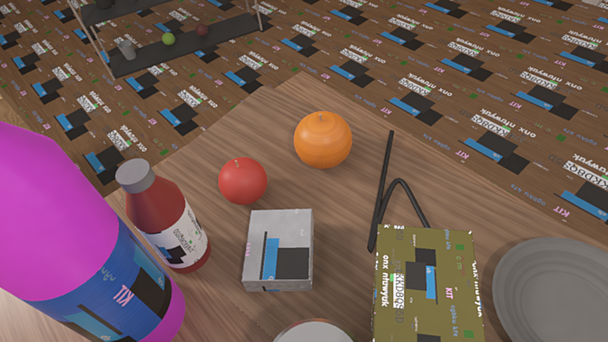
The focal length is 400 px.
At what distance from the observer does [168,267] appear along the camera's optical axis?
0.46m

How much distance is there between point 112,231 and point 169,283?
11.7 centimetres

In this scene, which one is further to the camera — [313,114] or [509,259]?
[313,114]

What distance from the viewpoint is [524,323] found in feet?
1.22

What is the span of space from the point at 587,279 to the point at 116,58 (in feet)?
7.56

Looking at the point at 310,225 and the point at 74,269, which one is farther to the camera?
the point at 310,225

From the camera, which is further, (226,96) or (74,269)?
(226,96)

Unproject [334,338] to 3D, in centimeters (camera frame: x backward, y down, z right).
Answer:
(-28.1, 11.9, 2.2)

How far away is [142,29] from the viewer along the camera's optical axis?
2.35 meters

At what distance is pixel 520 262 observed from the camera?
15.76 inches

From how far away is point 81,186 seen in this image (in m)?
0.27

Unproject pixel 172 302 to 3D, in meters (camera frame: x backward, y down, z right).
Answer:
(-0.392, 0.131, -0.131)

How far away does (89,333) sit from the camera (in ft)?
1.09

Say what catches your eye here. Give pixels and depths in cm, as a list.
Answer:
- box (279, 251): 42.1 cm
- bottle (163, 217): 36.9 cm

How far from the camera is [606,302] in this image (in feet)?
1.24

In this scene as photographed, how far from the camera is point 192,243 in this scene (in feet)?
1.37

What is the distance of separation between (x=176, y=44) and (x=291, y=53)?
659 mm

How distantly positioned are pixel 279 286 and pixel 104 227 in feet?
0.62
